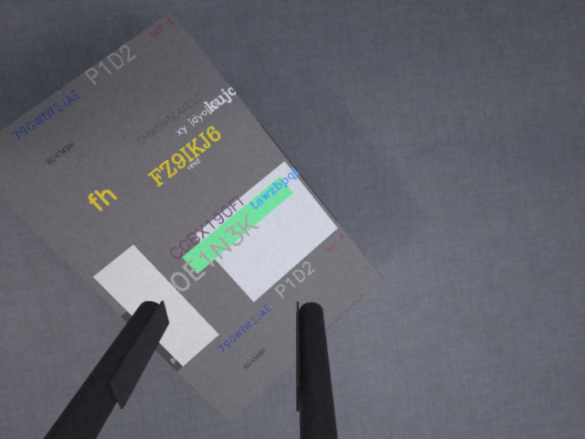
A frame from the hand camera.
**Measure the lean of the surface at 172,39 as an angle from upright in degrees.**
90°.

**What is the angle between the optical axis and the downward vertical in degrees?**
11°.

